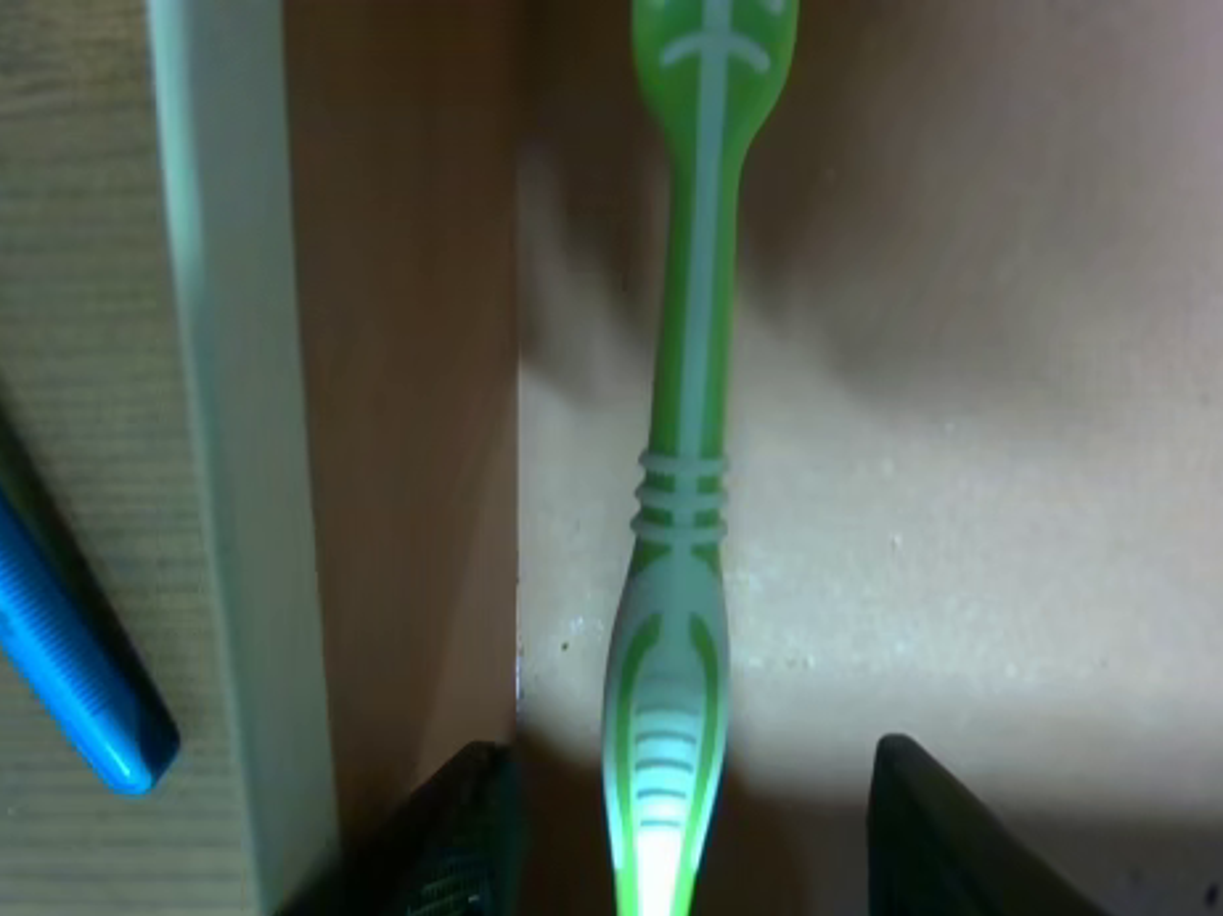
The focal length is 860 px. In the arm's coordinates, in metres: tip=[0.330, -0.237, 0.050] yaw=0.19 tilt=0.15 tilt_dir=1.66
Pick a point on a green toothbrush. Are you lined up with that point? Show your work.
Green toothbrush: pixel (649, 766)
Where the gripper would land: (662, 781)
Error right in the picture ≈ -0.002 m
Error up in the picture ≈ 0.006 m
Picture right, in the arm's axes = (cos(yaw), sin(yaw)) = (cos(0.19), sin(0.19)) = (0.982, 0.189)
Picture up, in the arm's axes = (-sin(yaw), cos(yaw)) = (-0.189, 0.982)
Move = error right × picture right + error up × picture up = -0.002 × (0.982, 0.189) + 0.006 × (-0.189, 0.982) = (-0.003, 0.006) m
Goal = tip + move = (0.330, -0.237) + (-0.003, 0.006) = (0.327, -0.231) m
Length of the move = √((-0.003)² + 0.006²) = 0.007 m
Lined up (within 0.02 m)? 0.007 < 0.02, so yes
